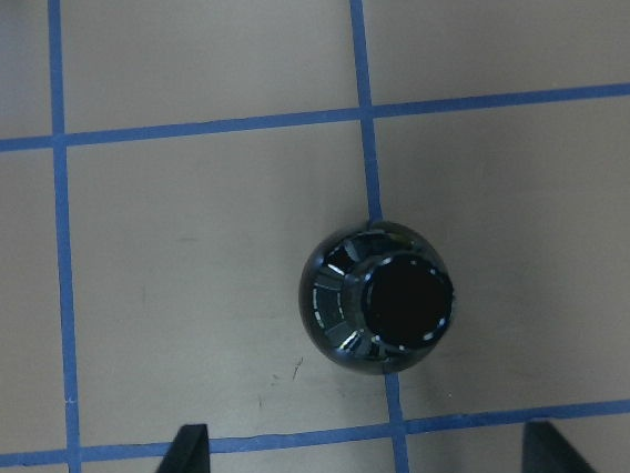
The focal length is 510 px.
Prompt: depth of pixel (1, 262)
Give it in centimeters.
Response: about 39.8 cm

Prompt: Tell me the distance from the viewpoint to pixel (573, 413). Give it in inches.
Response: about 14.8 in

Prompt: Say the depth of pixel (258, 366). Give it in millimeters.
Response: about 385 mm

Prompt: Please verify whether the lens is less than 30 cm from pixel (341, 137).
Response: no

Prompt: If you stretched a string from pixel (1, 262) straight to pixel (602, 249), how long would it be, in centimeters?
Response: about 46.1 cm

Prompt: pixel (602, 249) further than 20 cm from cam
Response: yes

